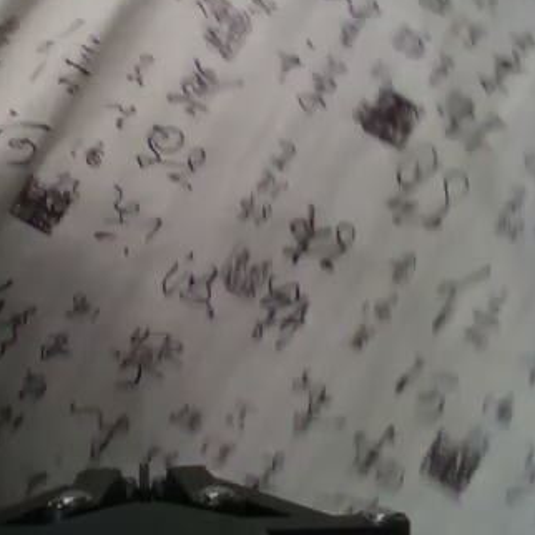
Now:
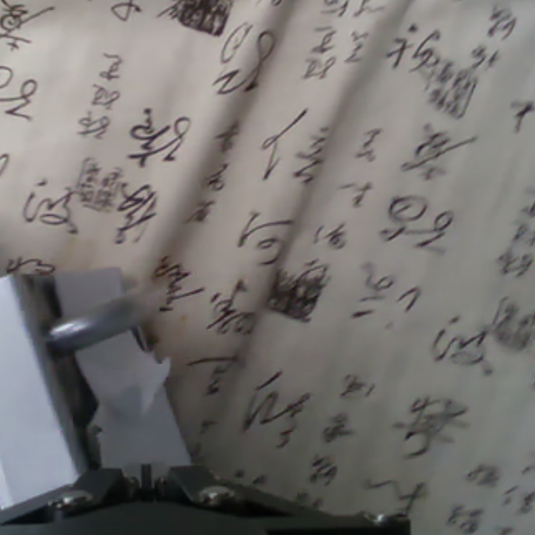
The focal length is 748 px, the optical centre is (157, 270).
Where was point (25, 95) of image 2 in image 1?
out of view
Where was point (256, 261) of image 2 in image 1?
[6, 160]
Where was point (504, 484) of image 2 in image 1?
[204, 431]
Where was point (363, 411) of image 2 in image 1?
[84, 333]
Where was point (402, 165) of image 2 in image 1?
[168, 95]
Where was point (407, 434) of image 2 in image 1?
[122, 364]
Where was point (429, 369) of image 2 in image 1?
[156, 302]
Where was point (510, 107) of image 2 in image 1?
[279, 58]
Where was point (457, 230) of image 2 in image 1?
[208, 169]
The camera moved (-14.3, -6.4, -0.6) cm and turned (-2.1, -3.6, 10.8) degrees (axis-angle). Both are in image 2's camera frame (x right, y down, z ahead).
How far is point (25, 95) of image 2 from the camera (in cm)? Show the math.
Match in image 1: out of view, so can't triangulate
Estimated depth ≈ 50.3 cm
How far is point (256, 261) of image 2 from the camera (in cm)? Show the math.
Match in image 1: (6, 160)
Lens distortion: small
Corrected for the turn = (6, 160) rotated by (2.1, 3.6, -10.8) degrees = (33, 159)
Parallax in x = 33 − 256 = -223 px
Pixels from centre = 33 − 157 = -124 px
Depth = (focal length × move right − pixels from centre × move ahead) ÷ parallax = (748 × (-14.3) − (-124) × (-0.6)) ÷ (-223) = (-10696.4 − 74.4) ÷ (-223) = -10770.8 ÷ (-223) = 48.3 cm
